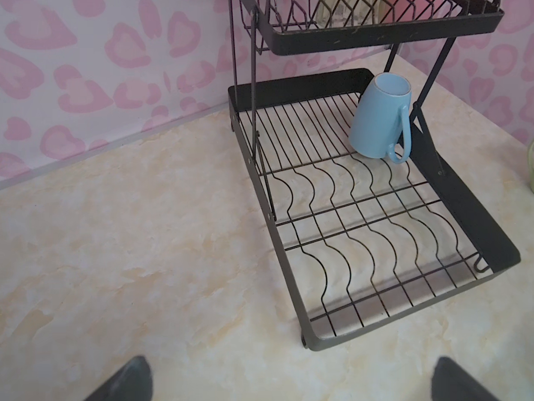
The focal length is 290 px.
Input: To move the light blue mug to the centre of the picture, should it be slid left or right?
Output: left
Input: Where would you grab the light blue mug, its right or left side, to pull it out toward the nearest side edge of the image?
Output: right
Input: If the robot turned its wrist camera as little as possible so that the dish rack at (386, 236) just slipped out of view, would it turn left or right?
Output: left
